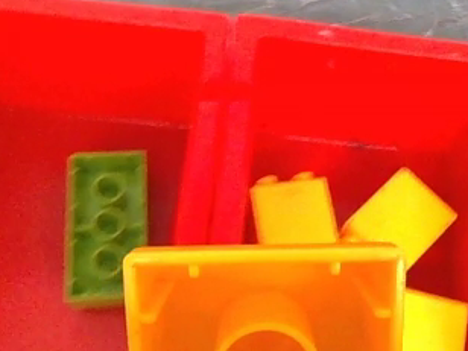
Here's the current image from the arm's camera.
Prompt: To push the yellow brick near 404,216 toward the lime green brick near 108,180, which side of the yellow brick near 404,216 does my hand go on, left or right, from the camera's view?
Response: Right

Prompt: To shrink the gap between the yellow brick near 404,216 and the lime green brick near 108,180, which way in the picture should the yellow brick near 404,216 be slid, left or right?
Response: Left

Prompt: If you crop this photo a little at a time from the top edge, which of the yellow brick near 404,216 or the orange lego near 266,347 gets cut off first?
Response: The yellow brick

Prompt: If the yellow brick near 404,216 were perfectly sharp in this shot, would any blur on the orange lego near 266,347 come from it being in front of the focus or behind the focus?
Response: In front of the focus

